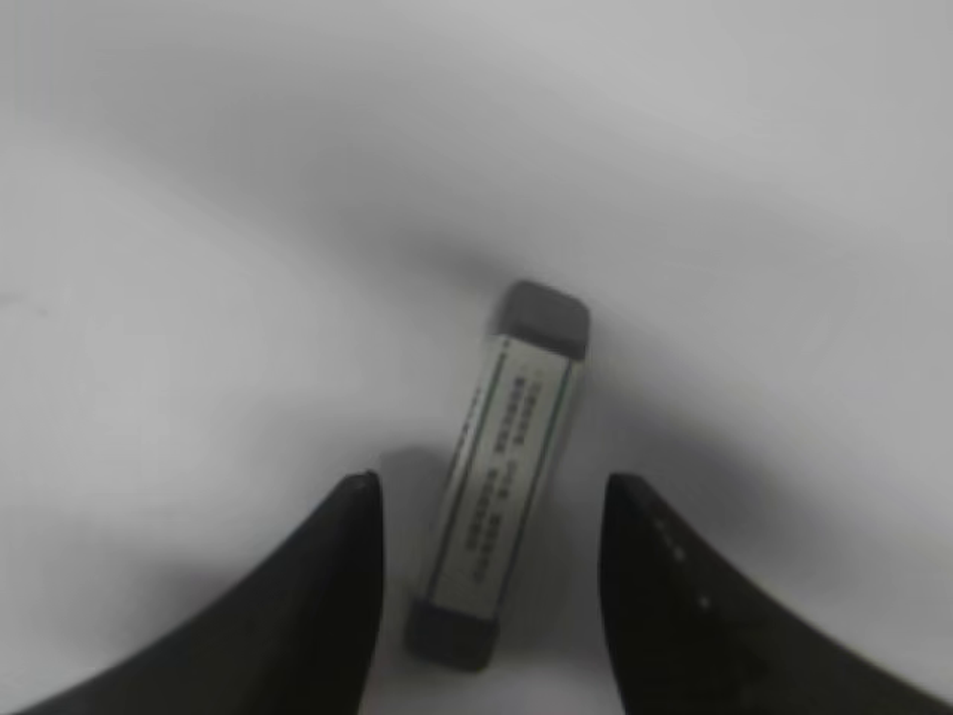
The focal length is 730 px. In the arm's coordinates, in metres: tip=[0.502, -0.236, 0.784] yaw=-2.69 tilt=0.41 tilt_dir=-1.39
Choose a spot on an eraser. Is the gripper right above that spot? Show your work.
Eraser: pixel (504, 474)
Spot straight below the gripper: (488, 520)
Offset right in the picture ≈ 0.003 m
Offset up in the picture ≈ 0.008 m
Picture right, in the arm's axes = (cos(yaw), sin(yaw)) = (cos(-2.69), sin(-2.69)) = (-0.900, -0.436)
Picture up, in the arm's axes = (-sin(yaw), cos(yaw)) = (0.436, -0.900)
Move = offset right · picture right + offset up · picture up = 0.003 · (-0.900, -0.436) + 0.008 · (0.436, -0.900) = (0.001, -0.009) m
Goal = tip + move = (0.502, -0.236) + (0.001, -0.009) = (0.503, -0.245) m
Length of the move = √(0.001² + (-0.009)²) = 0.009 m
Lined up (within 0.02 m)? 0.009 < 0.02, so yes
